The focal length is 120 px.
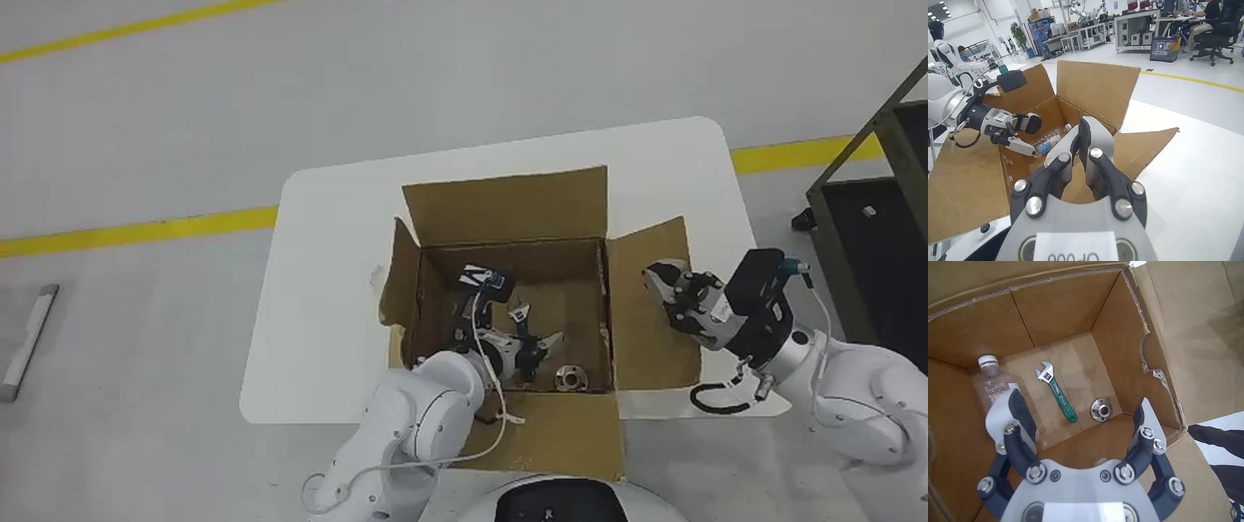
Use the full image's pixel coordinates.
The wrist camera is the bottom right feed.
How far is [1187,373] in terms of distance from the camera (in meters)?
0.15

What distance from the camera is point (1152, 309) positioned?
0.14 meters

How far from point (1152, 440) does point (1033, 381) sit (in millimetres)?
245

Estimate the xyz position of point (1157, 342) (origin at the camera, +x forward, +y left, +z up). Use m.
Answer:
(0.149, -0.098, 0.065)

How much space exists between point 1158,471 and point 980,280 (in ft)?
0.71

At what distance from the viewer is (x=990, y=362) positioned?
0.21 meters

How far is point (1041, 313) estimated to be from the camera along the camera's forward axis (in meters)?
0.17

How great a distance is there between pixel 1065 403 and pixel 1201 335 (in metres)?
0.24

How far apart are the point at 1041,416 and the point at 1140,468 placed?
0.23 meters

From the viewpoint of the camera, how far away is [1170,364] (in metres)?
0.15

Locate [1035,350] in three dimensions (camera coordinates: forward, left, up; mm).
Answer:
(261, 103, 94)

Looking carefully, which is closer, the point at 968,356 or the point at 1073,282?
the point at 1073,282

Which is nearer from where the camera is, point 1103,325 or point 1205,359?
point 1205,359

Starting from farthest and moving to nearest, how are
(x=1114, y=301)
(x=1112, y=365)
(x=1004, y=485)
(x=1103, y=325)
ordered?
1. (x=1112, y=365)
2. (x=1103, y=325)
3. (x=1114, y=301)
4. (x=1004, y=485)

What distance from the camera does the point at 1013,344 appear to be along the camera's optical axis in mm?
214

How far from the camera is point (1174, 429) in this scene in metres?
0.16

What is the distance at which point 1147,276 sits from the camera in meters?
0.14
